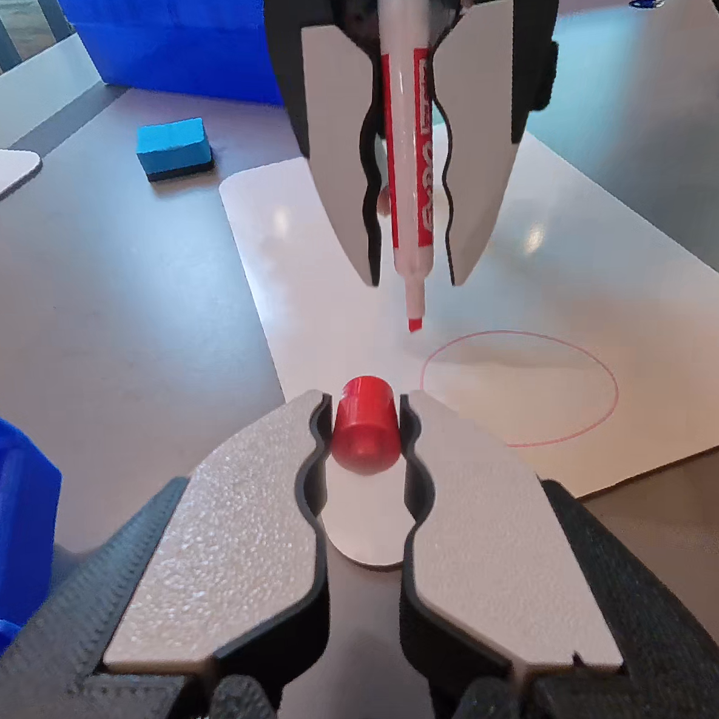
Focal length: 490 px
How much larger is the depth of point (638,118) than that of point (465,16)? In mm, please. From the camera, point (638,118) is more distant than point (465,16) by 214 millimeters.
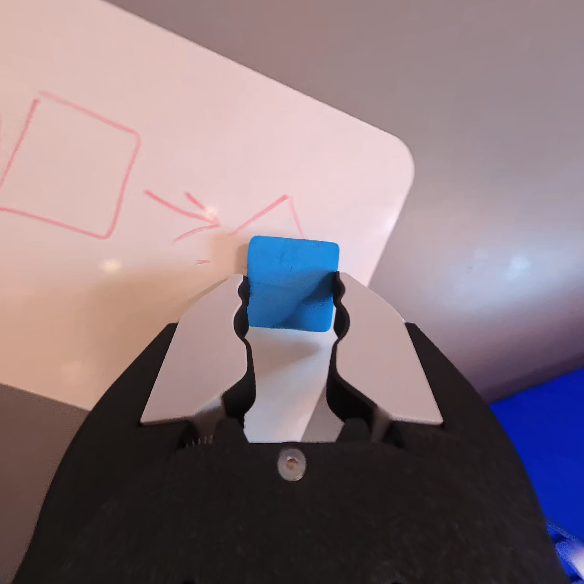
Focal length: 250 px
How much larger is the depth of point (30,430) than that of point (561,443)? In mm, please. From the camera, point (30,430) is more distant than point (561,443) by 34 millimeters.
